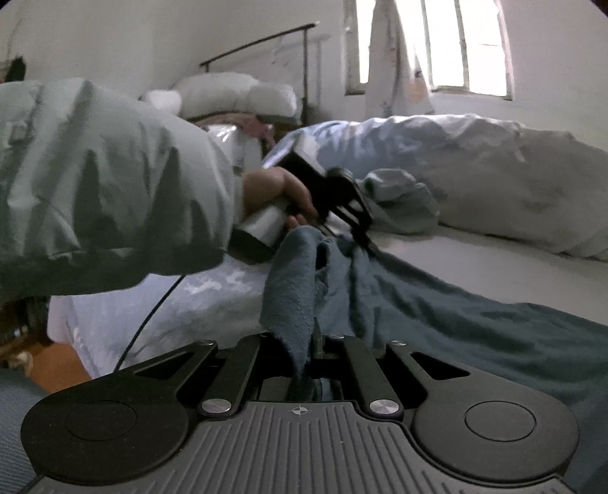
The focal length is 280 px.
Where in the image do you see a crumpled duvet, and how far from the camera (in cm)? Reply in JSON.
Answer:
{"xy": [475, 171], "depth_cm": 56.2}

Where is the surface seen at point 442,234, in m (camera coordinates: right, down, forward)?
(0.310, -0.049, 0.576)

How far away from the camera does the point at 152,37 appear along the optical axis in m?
1.287

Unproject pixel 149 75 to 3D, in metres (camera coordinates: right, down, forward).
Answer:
(-0.998, -1.189, 1.393)

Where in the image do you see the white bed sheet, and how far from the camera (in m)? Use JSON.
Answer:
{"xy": [475, 262], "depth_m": 0.439}

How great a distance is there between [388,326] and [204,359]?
224mm

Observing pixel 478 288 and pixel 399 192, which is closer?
pixel 478 288

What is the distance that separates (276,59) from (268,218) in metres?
1.646

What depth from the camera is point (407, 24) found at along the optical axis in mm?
977

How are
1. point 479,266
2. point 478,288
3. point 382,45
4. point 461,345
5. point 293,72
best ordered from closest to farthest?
point 461,345, point 478,288, point 479,266, point 382,45, point 293,72

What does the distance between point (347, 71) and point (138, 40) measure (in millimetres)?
1387

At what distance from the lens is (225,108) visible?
3.579 feet

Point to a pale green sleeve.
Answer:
(95, 182)

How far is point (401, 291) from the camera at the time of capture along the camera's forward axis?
30.8 centimetres

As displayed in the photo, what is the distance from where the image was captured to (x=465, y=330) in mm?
246

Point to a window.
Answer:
[467, 46]

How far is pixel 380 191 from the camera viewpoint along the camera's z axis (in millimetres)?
575

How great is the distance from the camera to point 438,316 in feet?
0.878

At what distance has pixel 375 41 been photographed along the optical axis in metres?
1.071

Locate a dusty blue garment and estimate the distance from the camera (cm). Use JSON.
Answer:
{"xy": [437, 315], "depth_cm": 26.8}

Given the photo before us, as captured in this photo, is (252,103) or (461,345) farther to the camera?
(252,103)

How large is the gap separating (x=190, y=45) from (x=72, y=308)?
81.15 inches
